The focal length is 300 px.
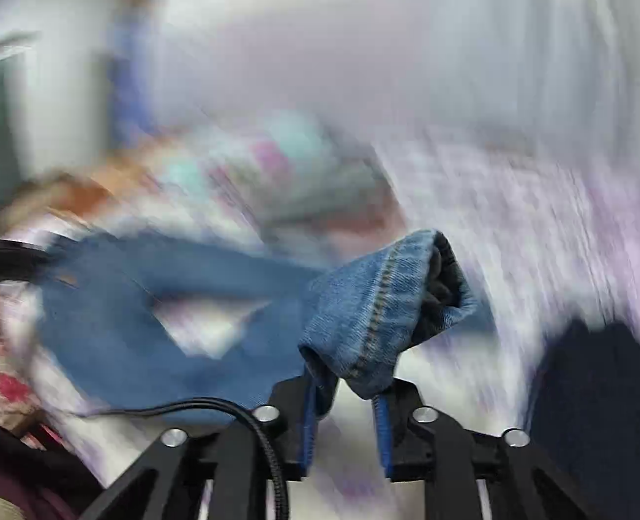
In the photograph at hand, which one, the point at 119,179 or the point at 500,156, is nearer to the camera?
the point at 500,156

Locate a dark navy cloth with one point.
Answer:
(605,412)

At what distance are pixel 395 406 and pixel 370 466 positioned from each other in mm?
158

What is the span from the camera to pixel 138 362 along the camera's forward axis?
0.847ft

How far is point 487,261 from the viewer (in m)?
0.420

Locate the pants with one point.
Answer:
[146,338]

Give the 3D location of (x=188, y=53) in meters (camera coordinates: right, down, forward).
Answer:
(-0.543, -0.828, 0.924)

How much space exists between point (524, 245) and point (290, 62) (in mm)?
865

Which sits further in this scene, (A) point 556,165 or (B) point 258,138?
(B) point 258,138

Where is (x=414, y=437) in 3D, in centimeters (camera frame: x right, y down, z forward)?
(2.5, 4.7, 6.8)

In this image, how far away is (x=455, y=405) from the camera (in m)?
0.229

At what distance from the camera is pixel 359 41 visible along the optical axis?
28.37 inches

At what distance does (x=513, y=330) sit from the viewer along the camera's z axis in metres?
0.297

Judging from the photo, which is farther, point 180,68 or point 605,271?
point 180,68

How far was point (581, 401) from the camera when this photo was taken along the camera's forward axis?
17.9 cm

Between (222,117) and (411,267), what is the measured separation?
1186 mm

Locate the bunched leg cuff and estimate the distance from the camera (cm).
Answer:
(383, 299), 8.4 cm

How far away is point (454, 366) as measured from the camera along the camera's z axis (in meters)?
0.267

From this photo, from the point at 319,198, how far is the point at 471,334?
316mm

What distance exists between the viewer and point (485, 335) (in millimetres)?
297
